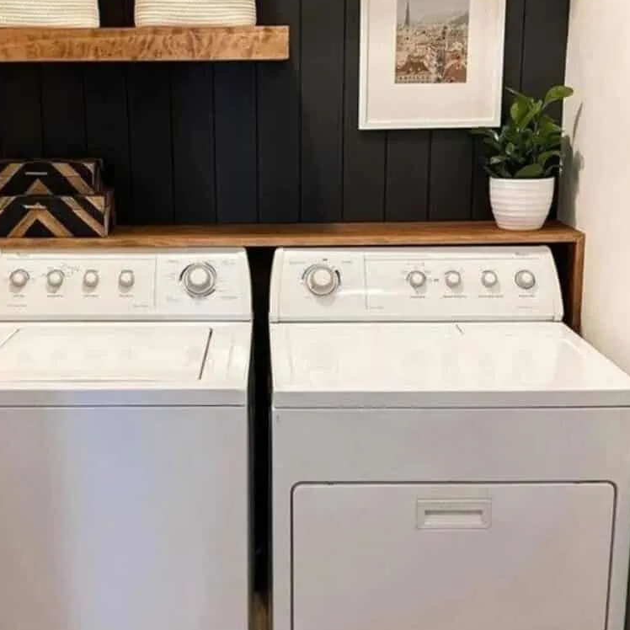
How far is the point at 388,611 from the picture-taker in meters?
1.84

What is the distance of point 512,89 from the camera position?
2.39m

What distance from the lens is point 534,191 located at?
226cm

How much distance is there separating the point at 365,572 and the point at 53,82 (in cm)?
149

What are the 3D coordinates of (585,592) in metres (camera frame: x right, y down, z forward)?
(0.54, 0.55, 1.85)

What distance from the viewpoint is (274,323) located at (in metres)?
2.21

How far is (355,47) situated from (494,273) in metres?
0.70

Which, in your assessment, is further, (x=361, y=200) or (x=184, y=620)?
(x=361, y=200)

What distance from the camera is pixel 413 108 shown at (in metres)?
2.41

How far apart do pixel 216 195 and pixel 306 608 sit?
113 centimetres

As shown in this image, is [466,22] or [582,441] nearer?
[582,441]

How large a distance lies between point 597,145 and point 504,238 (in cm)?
31

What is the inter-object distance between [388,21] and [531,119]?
1.49ft

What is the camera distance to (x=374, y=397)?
69.0 inches

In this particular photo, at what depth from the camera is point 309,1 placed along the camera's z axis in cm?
235

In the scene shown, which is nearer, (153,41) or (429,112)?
(153,41)

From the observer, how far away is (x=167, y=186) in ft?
8.04

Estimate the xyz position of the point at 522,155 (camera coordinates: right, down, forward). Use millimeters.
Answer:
(519, -399, 2286)

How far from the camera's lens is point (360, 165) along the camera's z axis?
2.46 metres

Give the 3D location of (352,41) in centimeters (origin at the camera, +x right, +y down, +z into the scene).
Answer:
(10, -71, 237)

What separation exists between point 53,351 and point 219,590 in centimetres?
63
